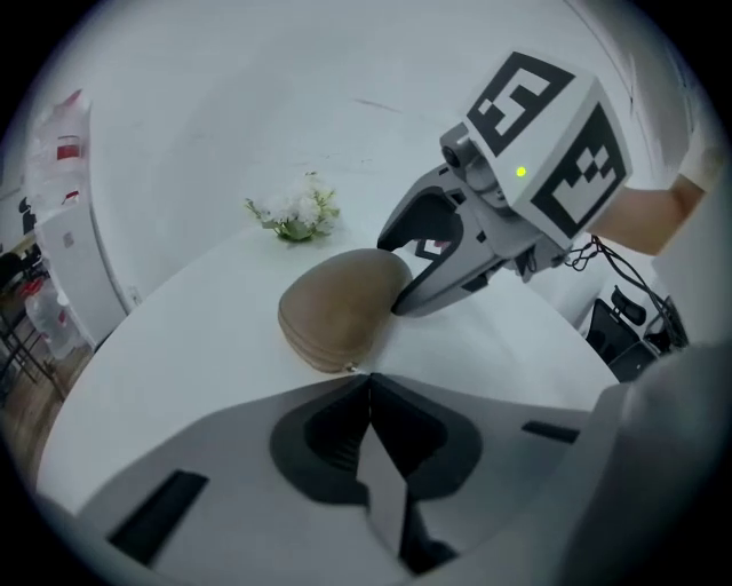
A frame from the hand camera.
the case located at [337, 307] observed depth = 118 millimetres
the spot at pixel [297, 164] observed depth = 336 millimetres
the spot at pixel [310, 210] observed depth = 245 millimetres
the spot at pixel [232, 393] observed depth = 84 millimetres
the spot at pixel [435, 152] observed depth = 333 millimetres
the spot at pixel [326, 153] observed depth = 329 millimetres
